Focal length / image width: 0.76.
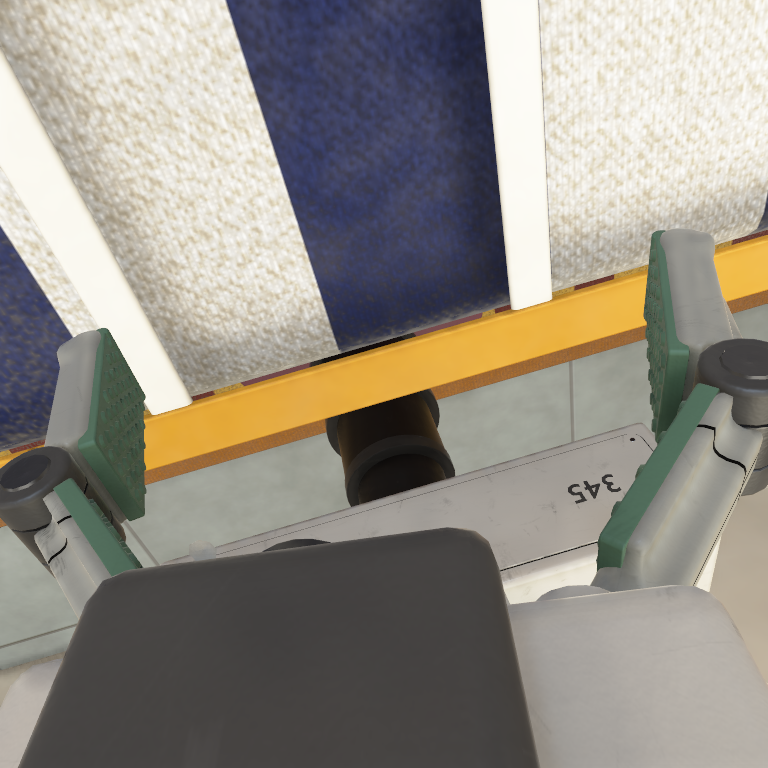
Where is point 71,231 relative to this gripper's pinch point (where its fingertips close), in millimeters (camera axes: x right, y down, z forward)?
(-137, -51, 106)

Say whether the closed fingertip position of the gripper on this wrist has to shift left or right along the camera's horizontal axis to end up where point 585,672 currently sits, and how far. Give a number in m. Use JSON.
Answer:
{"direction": "right", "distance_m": 0.020}

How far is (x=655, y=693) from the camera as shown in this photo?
0.168 feet

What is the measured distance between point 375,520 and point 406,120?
0.263 m

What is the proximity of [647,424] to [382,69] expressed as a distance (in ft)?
5.182

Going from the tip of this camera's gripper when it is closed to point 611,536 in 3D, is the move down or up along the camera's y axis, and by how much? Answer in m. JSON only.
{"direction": "down", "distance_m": 0.038}

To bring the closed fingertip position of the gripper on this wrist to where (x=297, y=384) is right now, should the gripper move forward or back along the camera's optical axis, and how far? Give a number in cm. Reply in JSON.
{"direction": "forward", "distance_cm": 17.3}

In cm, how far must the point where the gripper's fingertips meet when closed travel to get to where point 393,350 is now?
17.2

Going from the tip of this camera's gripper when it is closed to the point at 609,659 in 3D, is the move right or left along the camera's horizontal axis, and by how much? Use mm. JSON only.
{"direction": "right", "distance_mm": 23}

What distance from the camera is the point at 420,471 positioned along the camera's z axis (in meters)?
0.600

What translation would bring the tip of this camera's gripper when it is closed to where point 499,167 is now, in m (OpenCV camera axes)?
(0.057, -0.087, 0.126)

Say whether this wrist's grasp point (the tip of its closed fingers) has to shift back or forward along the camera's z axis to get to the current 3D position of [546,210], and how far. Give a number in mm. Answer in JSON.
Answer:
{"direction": "forward", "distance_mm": 142}

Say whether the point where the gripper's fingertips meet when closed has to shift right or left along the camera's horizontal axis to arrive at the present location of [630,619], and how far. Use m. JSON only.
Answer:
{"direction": "right", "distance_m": 0.026}

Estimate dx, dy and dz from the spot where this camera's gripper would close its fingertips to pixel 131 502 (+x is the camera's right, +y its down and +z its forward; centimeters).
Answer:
(-5.3, 4.3, -2.9)

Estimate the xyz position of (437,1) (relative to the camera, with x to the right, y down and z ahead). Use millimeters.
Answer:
(25, -181, 279)

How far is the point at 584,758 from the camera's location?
0.048m

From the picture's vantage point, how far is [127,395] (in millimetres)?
151

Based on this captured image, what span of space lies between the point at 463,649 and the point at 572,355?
1.474 metres

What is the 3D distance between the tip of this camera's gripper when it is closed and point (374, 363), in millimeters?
175

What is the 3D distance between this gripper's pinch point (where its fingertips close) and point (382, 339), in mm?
236
